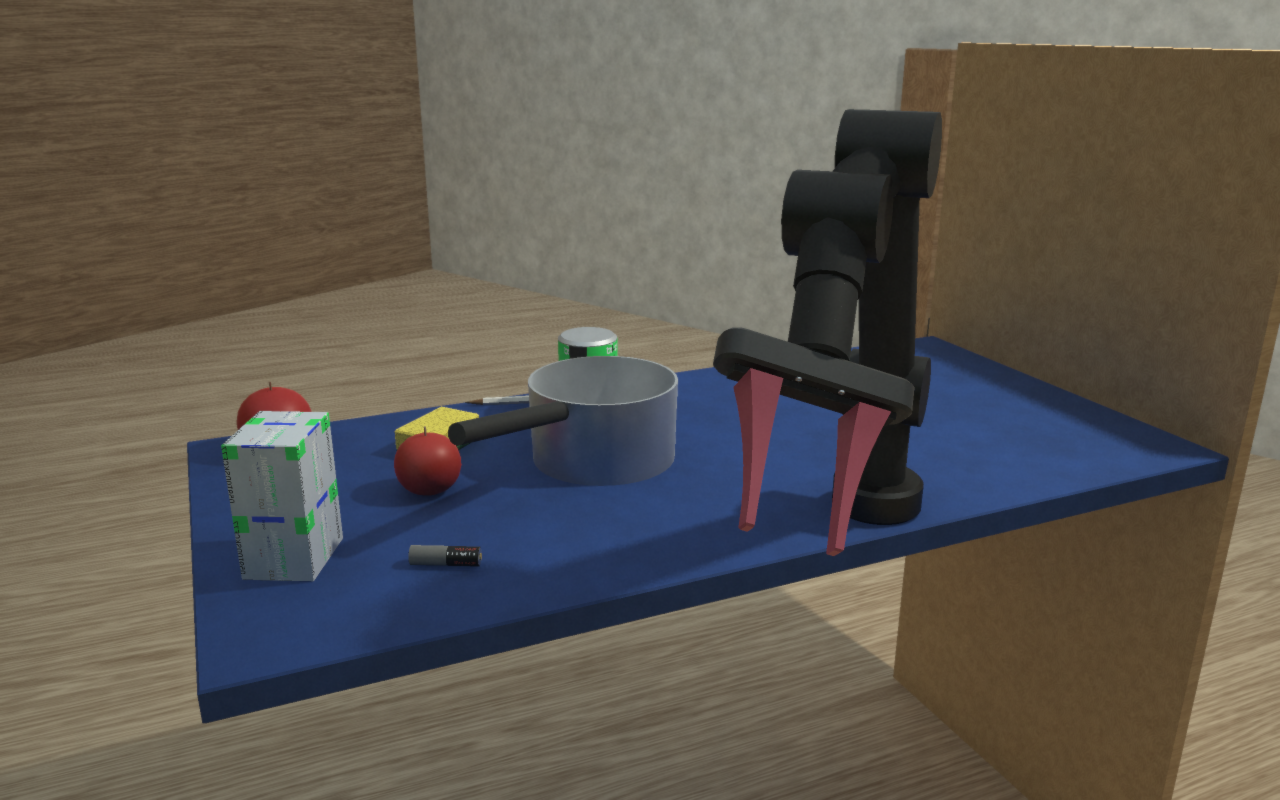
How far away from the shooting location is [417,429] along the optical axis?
1.180 m

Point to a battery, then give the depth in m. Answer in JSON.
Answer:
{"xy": [445, 555], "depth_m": 0.937}

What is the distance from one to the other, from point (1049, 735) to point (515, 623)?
1.025 meters

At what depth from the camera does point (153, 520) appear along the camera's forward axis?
8.117 ft

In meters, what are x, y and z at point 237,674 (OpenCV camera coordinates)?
(-0.312, 0.213, 0.789)

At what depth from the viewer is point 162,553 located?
2.320 meters

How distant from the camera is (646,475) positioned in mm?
1123

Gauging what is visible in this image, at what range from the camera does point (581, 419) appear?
108.3 centimetres

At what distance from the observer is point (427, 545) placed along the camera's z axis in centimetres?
94.6

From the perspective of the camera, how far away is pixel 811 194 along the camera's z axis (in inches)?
31.39

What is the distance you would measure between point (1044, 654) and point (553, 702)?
0.829 m

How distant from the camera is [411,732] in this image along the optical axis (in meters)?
1.735

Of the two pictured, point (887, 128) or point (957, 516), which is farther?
point (957, 516)

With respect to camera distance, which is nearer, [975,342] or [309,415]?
[309,415]

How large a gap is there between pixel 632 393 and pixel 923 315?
86.20 inches

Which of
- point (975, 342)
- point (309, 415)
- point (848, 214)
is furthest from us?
point (975, 342)

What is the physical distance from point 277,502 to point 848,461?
0.498 meters

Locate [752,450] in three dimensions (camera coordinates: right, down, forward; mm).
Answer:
(79, 36, 715)
